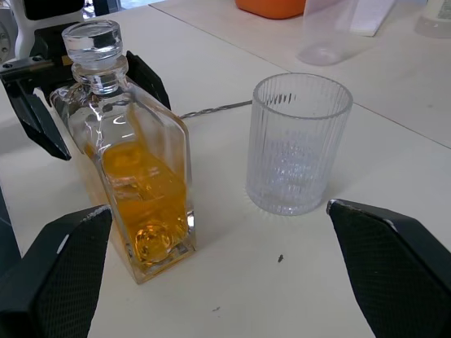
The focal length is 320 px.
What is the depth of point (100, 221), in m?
0.091
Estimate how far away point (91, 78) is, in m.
0.159
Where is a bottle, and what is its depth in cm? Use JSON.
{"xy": [135, 141], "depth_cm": 16.6}
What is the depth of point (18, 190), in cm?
29.8
